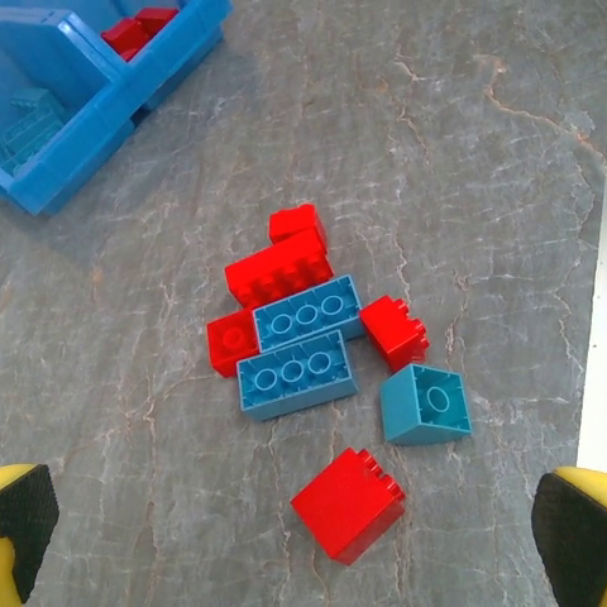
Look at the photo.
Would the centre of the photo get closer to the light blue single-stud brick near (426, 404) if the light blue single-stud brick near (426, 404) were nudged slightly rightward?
no
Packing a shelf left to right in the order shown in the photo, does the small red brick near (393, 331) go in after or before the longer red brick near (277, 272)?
after
